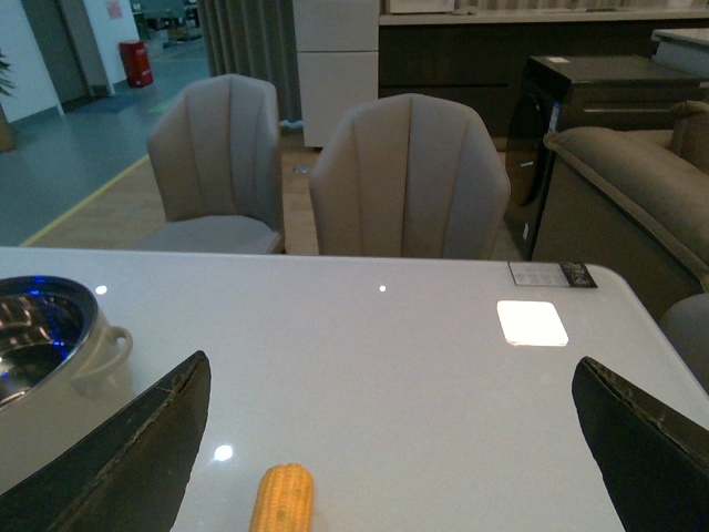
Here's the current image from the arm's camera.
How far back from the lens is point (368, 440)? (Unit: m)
~0.495m
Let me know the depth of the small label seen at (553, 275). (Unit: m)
~0.776m
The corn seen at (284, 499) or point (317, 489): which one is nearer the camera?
The corn seen at (284, 499)
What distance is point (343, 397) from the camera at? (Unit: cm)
~55.1cm
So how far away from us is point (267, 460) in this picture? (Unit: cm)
~47.0cm
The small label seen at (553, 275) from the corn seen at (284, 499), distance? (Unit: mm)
~603mm
